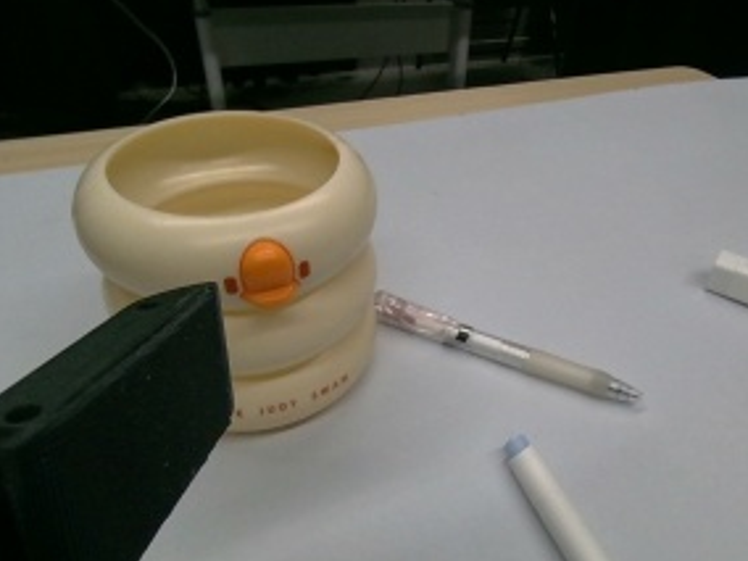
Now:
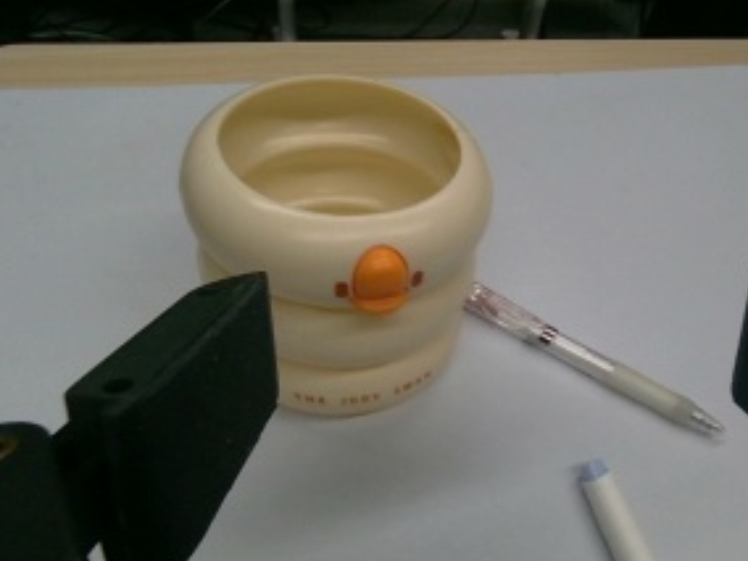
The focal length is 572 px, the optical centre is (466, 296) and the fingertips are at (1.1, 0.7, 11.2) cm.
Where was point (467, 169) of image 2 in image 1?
[346, 171]
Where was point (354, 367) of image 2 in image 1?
[265, 374]
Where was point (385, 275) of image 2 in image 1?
[270, 266]
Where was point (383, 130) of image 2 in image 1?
[273, 159]
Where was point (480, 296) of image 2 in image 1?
[395, 307]
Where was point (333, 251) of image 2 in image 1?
[219, 249]
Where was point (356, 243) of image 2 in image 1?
[241, 240]
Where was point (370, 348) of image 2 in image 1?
[275, 350]
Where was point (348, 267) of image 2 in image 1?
[234, 262]
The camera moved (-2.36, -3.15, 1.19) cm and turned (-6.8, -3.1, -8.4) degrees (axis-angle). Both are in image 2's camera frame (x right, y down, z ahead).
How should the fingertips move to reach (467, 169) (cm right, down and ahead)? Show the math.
In image 1: (346, 171)
Lens distortion: small
Without the rotation = (346, 171) rotated by (6.8, 3.1, 8.4) degrees = (399, 85)
Parallax in y = 85 - 169 = -84 px
Pixels from centre = 85 - 296 = -211 px
Depth = (focal length * move down - pixels from centre * move ahead) / parallax = (572 * (-3.15) - (-211) * 1.19) / (-84) = (-1801.8 - (-251.09)) / (-84) = -1550.71 / (-84) = 18.5 cm
Right of the camera = (x - centre x) * depth / focal length = (467 - 466) * 18.5 / 572 = 0.0 cm
Down from the camera = (y - centre y) * depth / focal length = (169 - 296) * 18.5 / 572 = -4.1 cm
From the fingertips = (right, down, depth) - fingertips = (0.0, -4.1, 18.5) - (1.1, 0.7, 11.2) = (-1.1, -4.8, 7.3) cm
Between the fingers? no
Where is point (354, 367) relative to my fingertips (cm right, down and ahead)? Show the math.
In image 1: (265, 374)
Lens distortion: small
Without the rotation = (265, 374) rotated by (6.8, 3.1, 8.4) degrees = (296, 278)
Parallax in y = 278 - 367 = -89 px
Pixels from centre = 278 - 296 = -18 px
Depth = (focal length * move down - pixels from centre * move ahead) / parallax = (572 * (-3.15) - (-18) * 1.19) / (-89) = (-1801.8 - (-21.42)) / (-89) = -1780.38 / (-89) = 20.0 cm
Right of the camera = (x - centre x) * depth / focal length = (354 - 466) * 20.0 / 572 = -3.9 cm
Down from the camera = (y - centre y) * depth / focal length = (367 - 296) * 20.0 / 572 = 2.5 cm
From the fingertips = (right, down, depth) - fingertips = (-3.9, 2.5, 20.0) - (1.1, 0.7, 11.2) = (-5.0, 1.8, 8.8) cm
Between the fingers? no
